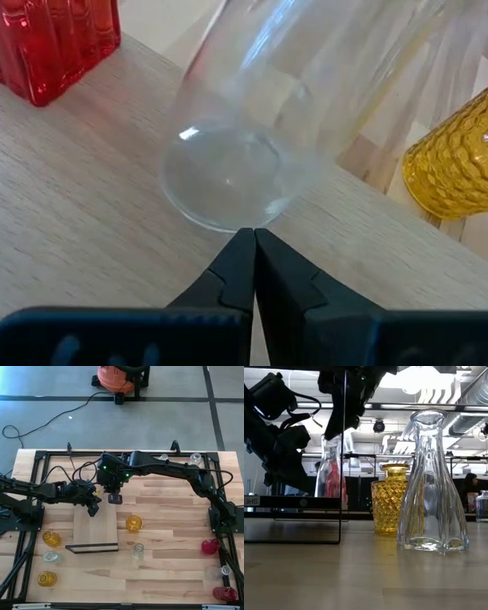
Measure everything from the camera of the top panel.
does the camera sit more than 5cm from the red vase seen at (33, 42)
yes
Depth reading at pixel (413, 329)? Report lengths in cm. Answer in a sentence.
The distance from the camera to pixel (413, 329) is 3.6cm.
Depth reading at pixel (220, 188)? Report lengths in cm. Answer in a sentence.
Seen from the camera, pixel (220, 188) lies at a depth of 13.8cm.
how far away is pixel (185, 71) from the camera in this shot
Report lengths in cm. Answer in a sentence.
Along the camera's viewing axis, pixel (185, 71) is 15.9cm out.
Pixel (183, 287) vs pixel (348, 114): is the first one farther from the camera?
no
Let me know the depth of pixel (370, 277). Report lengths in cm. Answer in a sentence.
The distance between the lens and pixel (370, 277) is 14.5cm.
